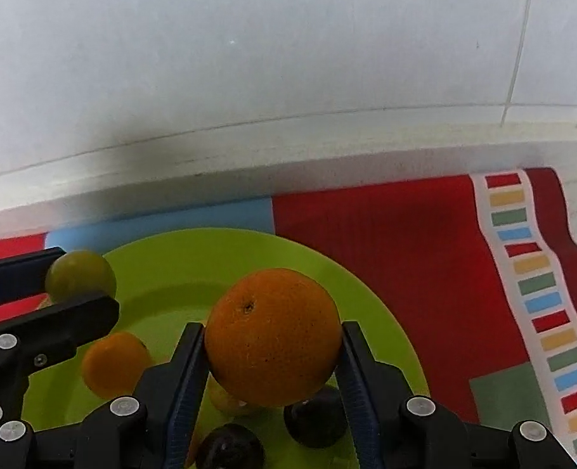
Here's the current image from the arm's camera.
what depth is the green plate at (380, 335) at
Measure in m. The green plate at (380, 335) sits about 0.170m away.
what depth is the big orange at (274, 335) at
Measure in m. The big orange at (274, 335) sits about 0.098m away.
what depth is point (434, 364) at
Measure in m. Point (434, 364) sits about 0.176m away.
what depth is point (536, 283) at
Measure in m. Point (536, 283) sits about 0.195m away.
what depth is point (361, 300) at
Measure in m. Point (361, 300) sits about 0.182m away.
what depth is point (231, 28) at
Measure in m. Point (231, 28) sits about 0.170m away.
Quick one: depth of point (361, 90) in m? 0.204m or so.
